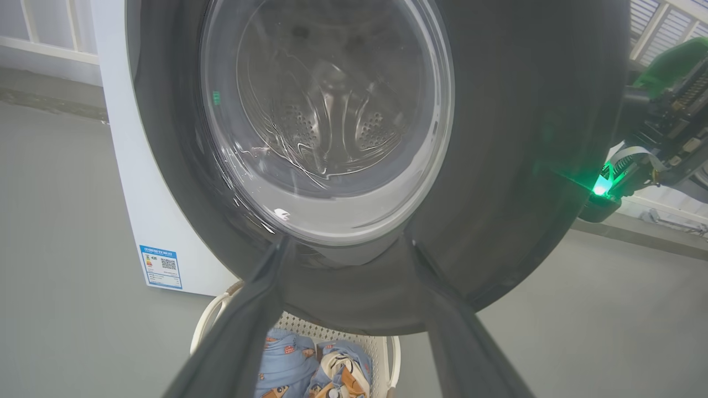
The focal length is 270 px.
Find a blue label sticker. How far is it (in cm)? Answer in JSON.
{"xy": [161, 264], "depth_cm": 51.3}
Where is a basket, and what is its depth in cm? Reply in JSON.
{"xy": [374, 344], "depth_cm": 49.0}
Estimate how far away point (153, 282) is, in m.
0.54
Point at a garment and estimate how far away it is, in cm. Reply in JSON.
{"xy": [343, 376], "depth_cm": 43.0}
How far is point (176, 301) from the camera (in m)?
0.56
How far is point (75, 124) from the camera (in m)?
1.06
